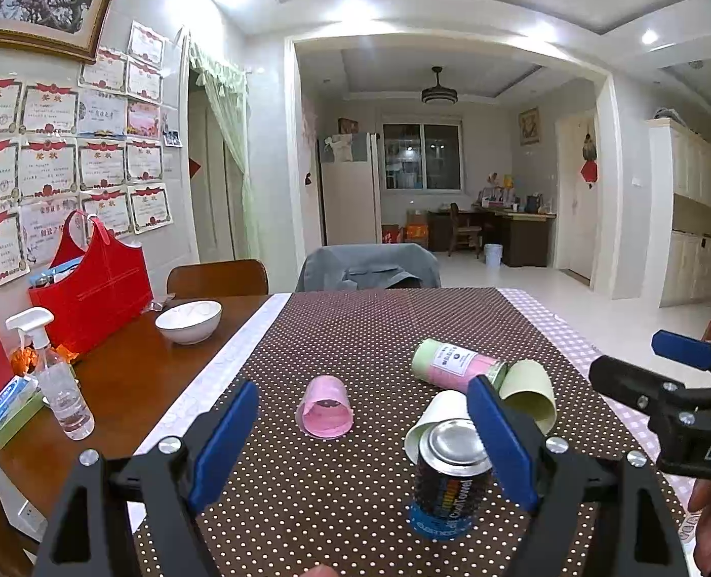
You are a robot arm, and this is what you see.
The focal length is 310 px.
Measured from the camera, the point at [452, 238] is four hundred forty-eight centimetres away.
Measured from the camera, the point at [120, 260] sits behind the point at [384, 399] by thirty-two centimetres.
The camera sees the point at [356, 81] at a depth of three hundred seventy-eight centimetres.
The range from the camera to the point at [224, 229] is two hundred thirty-five centimetres.
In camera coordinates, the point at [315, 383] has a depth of thirty-nine centimetres.
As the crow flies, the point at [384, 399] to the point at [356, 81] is four hundred fifty-nine centimetres.
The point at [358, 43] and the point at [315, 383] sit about two hundred eighty-nine centimetres from each other.
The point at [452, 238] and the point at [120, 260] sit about four hundred thirty-seven centimetres from each other.
